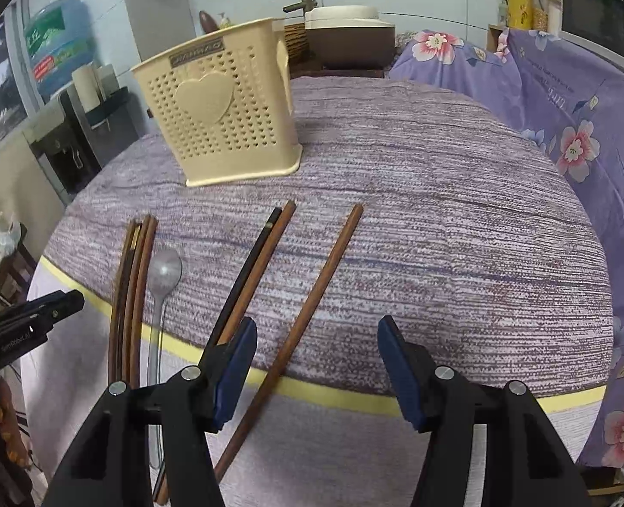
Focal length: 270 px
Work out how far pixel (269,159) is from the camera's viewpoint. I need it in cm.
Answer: It's about 24.7 cm away.
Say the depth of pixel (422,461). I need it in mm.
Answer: About 94 mm from the camera.
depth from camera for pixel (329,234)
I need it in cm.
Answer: Looks like 19.9 cm.
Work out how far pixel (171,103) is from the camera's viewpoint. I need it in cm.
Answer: Maybe 19.2 cm.
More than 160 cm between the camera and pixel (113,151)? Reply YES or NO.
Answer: NO
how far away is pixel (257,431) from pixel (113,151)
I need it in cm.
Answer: They're about 107.6 cm apart.
